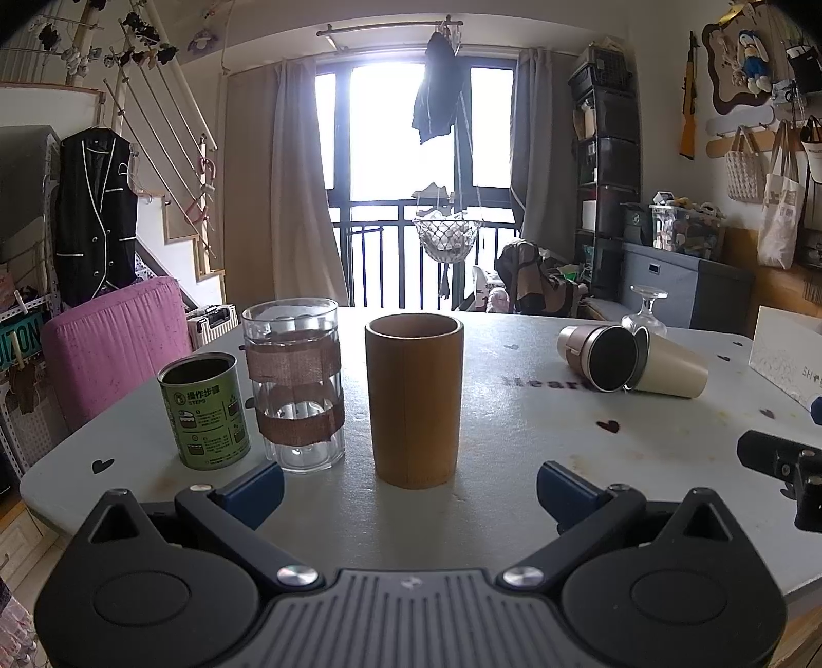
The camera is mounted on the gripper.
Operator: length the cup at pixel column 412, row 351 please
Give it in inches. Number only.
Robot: 5
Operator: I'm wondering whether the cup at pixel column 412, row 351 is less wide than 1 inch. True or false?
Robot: false
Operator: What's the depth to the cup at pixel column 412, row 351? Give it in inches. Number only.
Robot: 9
